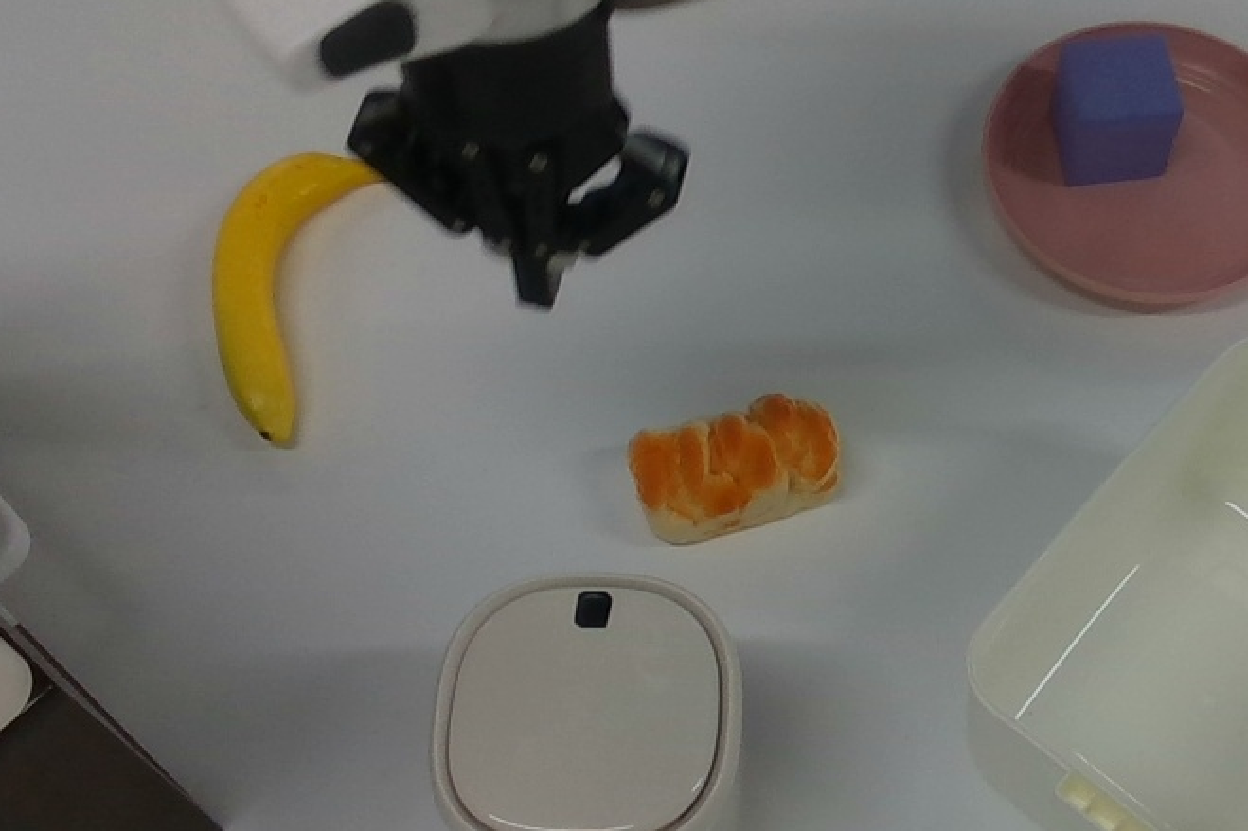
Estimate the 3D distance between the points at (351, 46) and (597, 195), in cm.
16.5
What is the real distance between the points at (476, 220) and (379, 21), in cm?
16.5
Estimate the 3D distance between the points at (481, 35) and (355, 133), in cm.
12.2
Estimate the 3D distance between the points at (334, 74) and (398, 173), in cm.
13.1
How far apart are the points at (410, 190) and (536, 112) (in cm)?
10.2
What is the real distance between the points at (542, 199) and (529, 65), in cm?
8.5
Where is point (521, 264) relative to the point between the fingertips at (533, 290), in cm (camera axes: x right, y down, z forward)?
0.1, -0.7, -2.7
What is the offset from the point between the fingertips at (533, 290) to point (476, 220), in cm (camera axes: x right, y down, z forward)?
-1.4, -2.1, -4.6
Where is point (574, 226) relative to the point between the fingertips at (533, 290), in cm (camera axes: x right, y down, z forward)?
2.6, -1.9, -4.9
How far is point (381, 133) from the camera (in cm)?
63.2
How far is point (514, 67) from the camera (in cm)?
54.9
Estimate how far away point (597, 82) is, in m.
0.586
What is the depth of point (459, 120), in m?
0.571
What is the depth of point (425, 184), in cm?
64.6
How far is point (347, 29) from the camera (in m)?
0.499
